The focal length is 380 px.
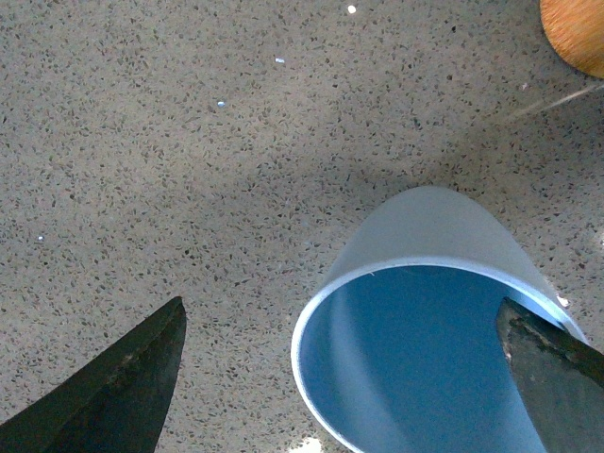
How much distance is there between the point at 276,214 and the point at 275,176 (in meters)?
0.020

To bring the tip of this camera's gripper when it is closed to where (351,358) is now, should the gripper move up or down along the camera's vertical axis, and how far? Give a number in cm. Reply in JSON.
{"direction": "down", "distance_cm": 2.5}

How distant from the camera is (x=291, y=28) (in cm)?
19.4

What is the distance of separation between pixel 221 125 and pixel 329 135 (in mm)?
58

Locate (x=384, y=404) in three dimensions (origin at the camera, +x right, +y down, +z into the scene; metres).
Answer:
(0.028, 0.058, 0.126)

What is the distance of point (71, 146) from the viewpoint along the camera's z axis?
0.679 ft

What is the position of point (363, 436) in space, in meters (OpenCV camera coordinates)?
(0.019, 0.061, 0.112)

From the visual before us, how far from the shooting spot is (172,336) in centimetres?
9.1

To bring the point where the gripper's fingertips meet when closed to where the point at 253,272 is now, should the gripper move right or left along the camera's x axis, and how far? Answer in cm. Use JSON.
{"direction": "left", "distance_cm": 3.5}

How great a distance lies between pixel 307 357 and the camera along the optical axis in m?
0.109

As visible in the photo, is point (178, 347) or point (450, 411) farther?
point (450, 411)

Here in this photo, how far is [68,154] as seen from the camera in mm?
207

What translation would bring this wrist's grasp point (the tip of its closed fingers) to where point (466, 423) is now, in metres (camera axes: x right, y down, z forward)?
(0.043, 0.038, 0.015)

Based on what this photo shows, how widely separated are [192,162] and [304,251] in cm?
7.7

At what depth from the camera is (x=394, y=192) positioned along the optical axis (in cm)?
19.3

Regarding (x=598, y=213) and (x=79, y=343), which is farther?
(x=79, y=343)

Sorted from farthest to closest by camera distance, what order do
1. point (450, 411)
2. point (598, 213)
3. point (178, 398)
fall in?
point (178, 398)
point (598, 213)
point (450, 411)

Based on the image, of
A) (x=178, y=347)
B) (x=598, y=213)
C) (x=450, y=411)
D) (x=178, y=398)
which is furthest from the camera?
(x=178, y=398)

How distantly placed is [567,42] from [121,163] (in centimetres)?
23.1

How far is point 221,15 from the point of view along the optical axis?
0.648ft

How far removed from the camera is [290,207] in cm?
19.9

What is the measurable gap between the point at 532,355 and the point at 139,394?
0.289ft

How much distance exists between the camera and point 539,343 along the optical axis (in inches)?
3.32

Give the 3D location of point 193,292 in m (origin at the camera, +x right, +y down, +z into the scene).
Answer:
(-0.059, 0.033, 0.206)

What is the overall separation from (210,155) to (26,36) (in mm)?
125

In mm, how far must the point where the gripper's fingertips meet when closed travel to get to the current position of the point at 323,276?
97

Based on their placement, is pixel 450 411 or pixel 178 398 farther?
pixel 178 398
